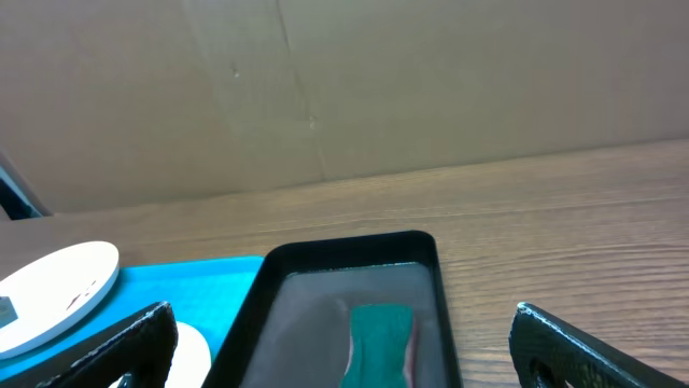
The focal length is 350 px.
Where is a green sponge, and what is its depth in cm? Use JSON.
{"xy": [379, 366], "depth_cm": 25.1}
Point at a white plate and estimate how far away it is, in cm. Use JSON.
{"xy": [58, 287], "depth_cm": 47.5}
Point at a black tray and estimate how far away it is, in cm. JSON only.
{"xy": [326, 276], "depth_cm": 40.1}
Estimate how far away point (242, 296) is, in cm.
39.7
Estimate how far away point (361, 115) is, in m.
0.58
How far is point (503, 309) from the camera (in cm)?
31.2
